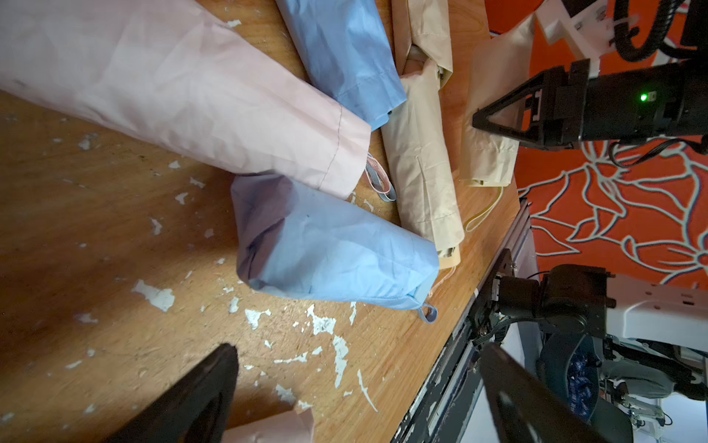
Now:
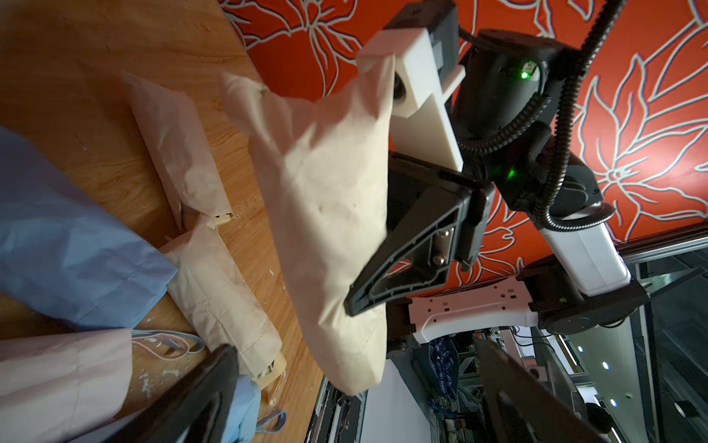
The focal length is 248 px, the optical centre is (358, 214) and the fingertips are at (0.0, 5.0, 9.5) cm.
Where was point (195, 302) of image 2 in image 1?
[409, 143]
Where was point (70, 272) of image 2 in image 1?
[349, 36]
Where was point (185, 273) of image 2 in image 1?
[409, 107]
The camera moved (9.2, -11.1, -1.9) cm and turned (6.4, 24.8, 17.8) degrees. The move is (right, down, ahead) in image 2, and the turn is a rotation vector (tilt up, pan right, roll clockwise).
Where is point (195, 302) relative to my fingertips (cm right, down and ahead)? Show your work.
Same point in image 1: (409, 143)
Lens distortion: small, but non-square pixels can throw off triangulation
Depth ≈ 24.6 cm
Right of the camera ≈ -16.1 cm
Down from the camera ≈ 8.1 cm
Offset = (right, down, depth) − fingertips = (-16.1, 8.1, 24.6) − (0.0, 5.0, 9.5) = (-16.1, 3.1, 15.1) cm
Is that point where the fingertips would close? no
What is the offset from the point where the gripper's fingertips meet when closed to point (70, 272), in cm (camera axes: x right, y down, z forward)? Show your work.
Same point in image 1: (349, 36)
Lens distortion: small, but non-square pixels can throw off triangulation
Depth ≈ 17.0 cm
Right of the camera ≈ -19.7 cm
Down from the camera ≈ 3.7 cm
Offset = (right, down, depth) − fingertips = (-19.7, 3.7, 17.0) − (0.0, 5.0, 9.5) = (-19.7, -1.3, 7.5) cm
Is that point where the fingertips would close? no
